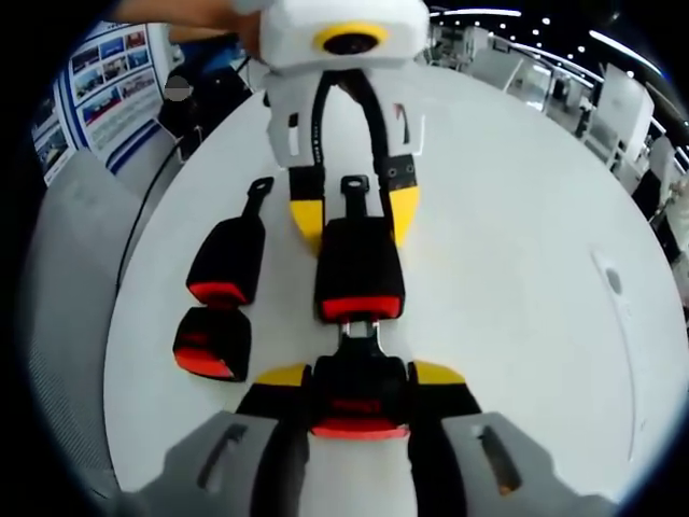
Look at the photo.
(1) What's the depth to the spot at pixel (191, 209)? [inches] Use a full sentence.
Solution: Seen from the camera, the spot at pixel (191, 209) lies at a depth of 9.0 inches.
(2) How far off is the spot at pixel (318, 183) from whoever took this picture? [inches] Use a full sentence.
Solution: The spot at pixel (318, 183) is at a depth of 5.3 inches.
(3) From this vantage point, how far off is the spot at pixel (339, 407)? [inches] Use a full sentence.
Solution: Along the camera's viewing axis, the spot at pixel (339, 407) is 3.4 inches out.
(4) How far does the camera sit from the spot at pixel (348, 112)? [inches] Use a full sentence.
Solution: The z-distance from the camera to the spot at pixel (348, 112) is 14.3 inches.
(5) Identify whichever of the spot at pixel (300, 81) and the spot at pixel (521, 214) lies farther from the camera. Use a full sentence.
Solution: Between the spot at pixel (300, 81) and the spot at pixel (521, 214), the object deeper in the scene is the spot at pixel (521, 214).
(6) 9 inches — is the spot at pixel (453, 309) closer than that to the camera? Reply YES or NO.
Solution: YES
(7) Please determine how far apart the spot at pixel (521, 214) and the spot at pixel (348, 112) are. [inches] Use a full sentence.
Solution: In the real scene, the spot at pixel (521, 214) and the spot at pixel (348, 112) are separated by 13.6 inches, point to point.
